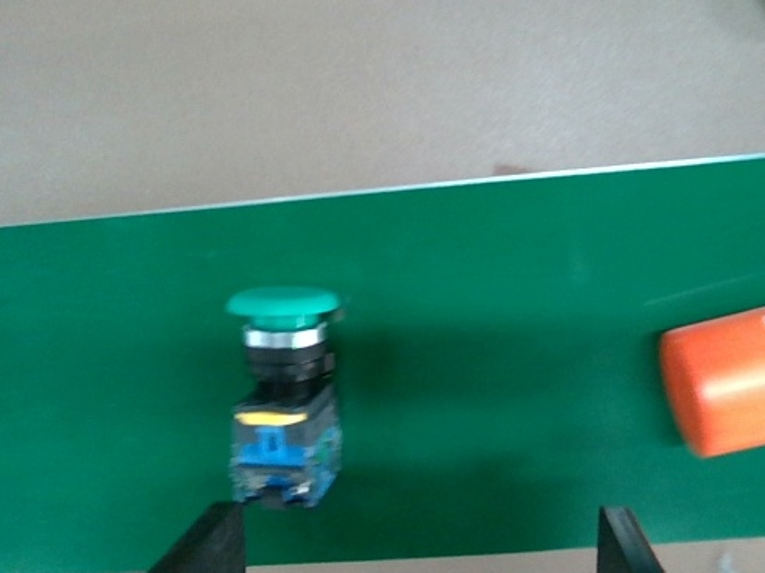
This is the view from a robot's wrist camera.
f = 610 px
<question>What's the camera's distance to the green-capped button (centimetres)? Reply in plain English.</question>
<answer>From the look of it, the green-capped button is 21.8 centimetres from the camera.</answer>
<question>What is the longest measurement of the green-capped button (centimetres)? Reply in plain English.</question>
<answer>The length of the green-capped button is about 4.2 centimetres.</answer>
